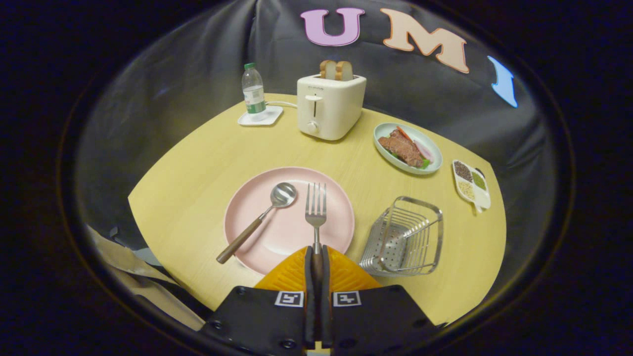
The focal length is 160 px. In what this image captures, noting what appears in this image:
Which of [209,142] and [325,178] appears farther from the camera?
[209,142]

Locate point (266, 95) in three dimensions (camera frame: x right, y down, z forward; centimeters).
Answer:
(-25.7, -49.4, 64.0)

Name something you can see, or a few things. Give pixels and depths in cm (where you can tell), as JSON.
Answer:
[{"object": "toaster", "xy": [330, 106], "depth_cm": 31.2}, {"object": "smooth pink plate", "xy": [290, 246], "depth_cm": 24.4}, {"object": "wood-handled spoon", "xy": [261, 217], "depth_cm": 25.6}, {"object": "wire cutlery holder", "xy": [405, 237]}, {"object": "steel fork", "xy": [315, 210]}]

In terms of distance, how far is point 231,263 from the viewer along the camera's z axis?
220 millimetres

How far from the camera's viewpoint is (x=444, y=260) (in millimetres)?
215

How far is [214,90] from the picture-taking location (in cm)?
60.5

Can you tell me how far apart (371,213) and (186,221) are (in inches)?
15.67

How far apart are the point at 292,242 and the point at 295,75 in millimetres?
773

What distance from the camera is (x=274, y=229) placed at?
0.861 feet

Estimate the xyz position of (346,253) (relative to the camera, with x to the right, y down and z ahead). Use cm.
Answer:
(4.5, 13.2, 24.5)

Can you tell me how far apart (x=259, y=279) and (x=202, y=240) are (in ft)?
0.488

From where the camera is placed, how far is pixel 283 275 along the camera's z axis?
89mm

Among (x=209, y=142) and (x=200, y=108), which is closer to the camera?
(x=209, y=142)

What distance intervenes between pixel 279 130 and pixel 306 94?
171 millimetres

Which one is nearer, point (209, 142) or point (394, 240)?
point (394, 240)

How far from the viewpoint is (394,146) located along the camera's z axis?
1.171ft

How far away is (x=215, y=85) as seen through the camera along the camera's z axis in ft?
1.907

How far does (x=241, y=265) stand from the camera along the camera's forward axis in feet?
0.724
